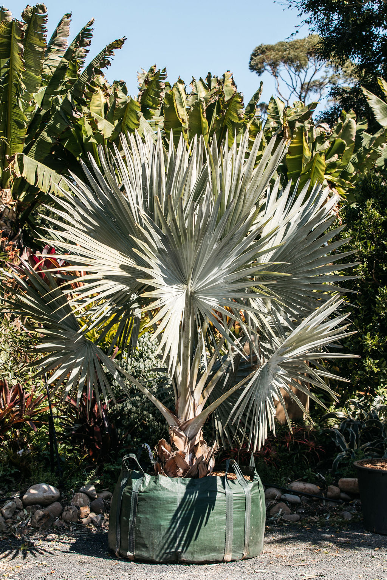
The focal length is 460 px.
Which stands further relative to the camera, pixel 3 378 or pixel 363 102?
pixel 363 102

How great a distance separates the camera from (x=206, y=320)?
4035mm

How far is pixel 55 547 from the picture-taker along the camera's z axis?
4.27m

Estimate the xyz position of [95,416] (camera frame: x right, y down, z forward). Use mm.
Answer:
(-1246, 1611, 5898)

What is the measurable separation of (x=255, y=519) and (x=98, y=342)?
2.13m

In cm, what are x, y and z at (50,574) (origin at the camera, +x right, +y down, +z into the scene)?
(-113, 224, 364)

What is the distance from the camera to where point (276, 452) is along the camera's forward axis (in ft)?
20.4

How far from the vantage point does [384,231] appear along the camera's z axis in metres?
5.27

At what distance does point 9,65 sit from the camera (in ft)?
25.6

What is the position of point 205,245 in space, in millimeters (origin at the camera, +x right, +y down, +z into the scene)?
(95, -348, 3607)

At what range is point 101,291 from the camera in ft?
13.4

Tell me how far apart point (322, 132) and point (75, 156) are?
200 inches

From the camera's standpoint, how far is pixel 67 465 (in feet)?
18.8

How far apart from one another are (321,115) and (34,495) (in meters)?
16.4

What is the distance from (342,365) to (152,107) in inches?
246

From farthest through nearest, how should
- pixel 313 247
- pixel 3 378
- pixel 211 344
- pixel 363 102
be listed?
pixel 363 102 > pixel 3 378 > pixel 211 344 > pixel 313 247

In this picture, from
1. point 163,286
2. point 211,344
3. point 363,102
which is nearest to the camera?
point 163,286

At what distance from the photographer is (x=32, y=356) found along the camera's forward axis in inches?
255

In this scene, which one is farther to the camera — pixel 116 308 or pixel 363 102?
pixel 363 102

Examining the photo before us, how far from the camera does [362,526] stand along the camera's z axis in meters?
4.92

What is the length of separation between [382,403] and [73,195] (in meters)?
8.06

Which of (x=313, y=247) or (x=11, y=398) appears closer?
(x=313, y=247)

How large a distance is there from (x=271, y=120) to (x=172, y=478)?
811 cm
